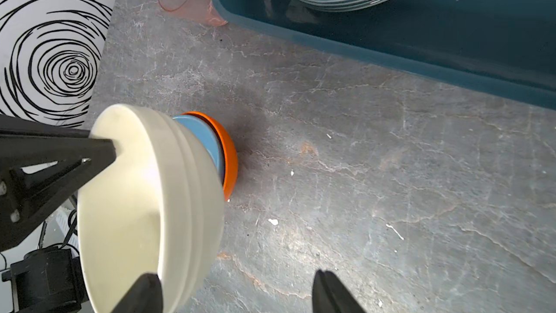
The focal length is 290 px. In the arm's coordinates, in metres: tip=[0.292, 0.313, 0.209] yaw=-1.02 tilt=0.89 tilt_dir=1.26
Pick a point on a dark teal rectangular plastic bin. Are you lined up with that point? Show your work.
Dark teal rectangular plastic bin: pixel (531, 22)
Going straight down, the gripper lands at: (378, 213)
Gap right in the image ≈ 0.107 m
Gap up in the image ≈ 0.124 m
Image right, in the arm's axes = (cos(yaw), sin(yaw)) = (cos(-1.02), sin(-1.02)) = (0.523, -0.852)
Image up, in the arm's axes = (-sin(yaw), cos(yaw)) = (0.852, 0.523)
Move = gap right · image right + gap up · image up = 0.107 · (0.523, -0.852) + 0.124 · (0.852, 0.523) = (0.162, -0.026) m
Goal = tip + move = (0.292, 0.313) + (0.162, -0.026) = (0.454, 0.287) m
Distance to move = √(0.162² + (-0.026)²) = 0.164 m
Lined up (within 0.02 m)? 0.164 ≥ 0.02, so no
